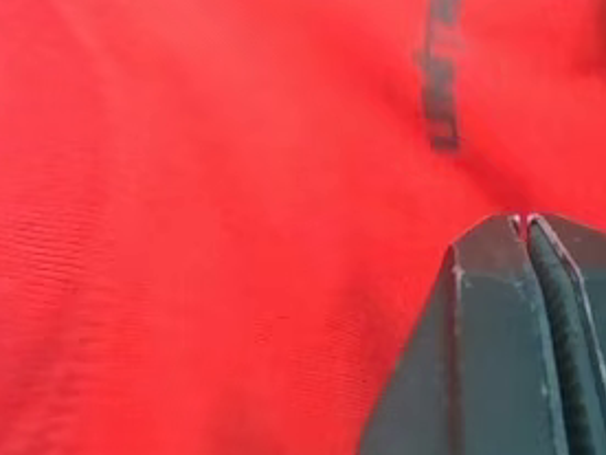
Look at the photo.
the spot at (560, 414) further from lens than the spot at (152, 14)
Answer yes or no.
no
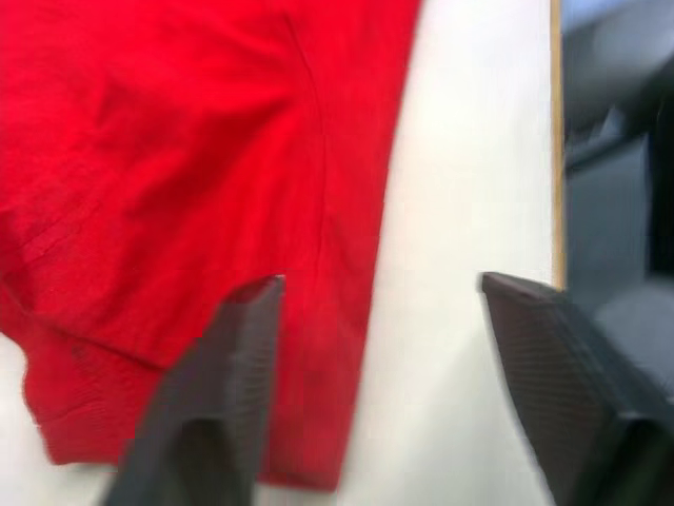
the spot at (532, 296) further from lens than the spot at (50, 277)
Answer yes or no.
no
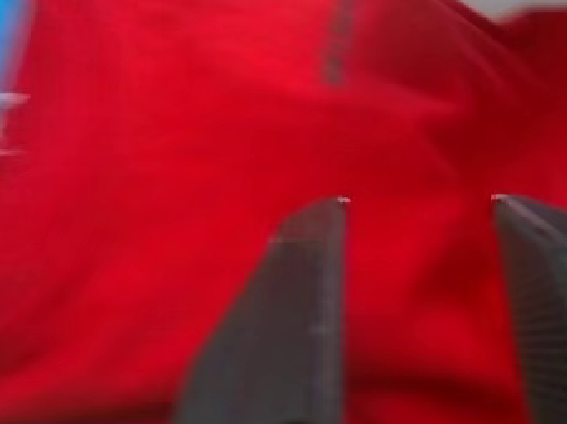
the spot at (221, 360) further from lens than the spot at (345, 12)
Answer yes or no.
no
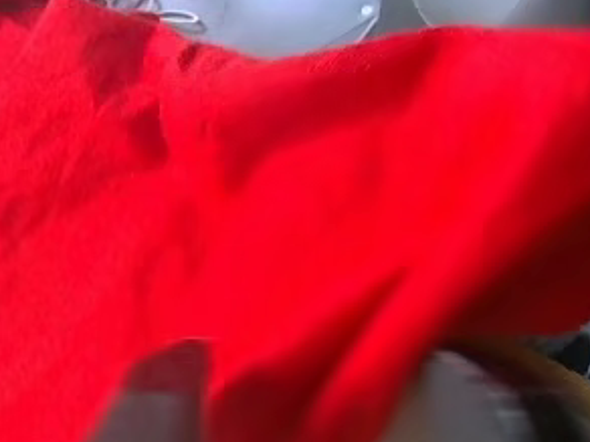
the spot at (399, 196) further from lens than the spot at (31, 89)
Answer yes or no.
no
